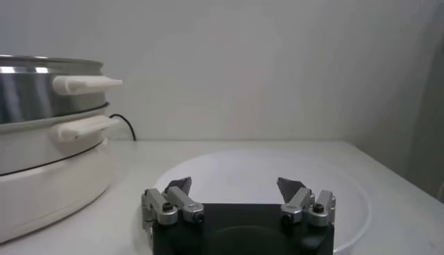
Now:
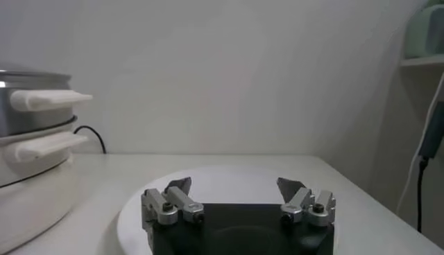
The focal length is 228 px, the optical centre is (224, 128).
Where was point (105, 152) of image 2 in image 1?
[135, 139]
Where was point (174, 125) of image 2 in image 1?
[200, 112]
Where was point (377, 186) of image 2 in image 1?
[414, 175]
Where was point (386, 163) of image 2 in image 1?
[426, 151]
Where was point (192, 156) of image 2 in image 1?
[218, 142]
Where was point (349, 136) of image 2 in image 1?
[383, 121]
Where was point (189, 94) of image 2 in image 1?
[214, 81]
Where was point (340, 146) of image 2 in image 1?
[372, 132]
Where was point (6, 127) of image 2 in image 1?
[50, 110]
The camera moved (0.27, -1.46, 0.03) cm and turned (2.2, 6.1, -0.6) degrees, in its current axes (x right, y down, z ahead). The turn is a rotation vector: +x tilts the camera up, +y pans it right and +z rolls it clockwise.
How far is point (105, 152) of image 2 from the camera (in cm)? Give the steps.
In image 1: (135, 139)
Lens distortion: small
With the camera's turn undone = (135, 139) rotated by (-2.2, -6.1, 0.6) degrees = (105, 147)
Disparity in y = 147 - 152 = -5 px, too small to triangulate
Depth by eye ≈ 66.3 cm
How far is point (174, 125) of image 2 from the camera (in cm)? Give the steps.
In image 1: (200, 112)
Lens distortion: small
With the camera's turn undone = (200, 112) rotated by (-2.2, -6.1, 0.6) degrees = (175, 120)
Disparity in y = 120 - 125 = -5 px, too small to triangulate
Depth by eye ≈ 65.4 cm
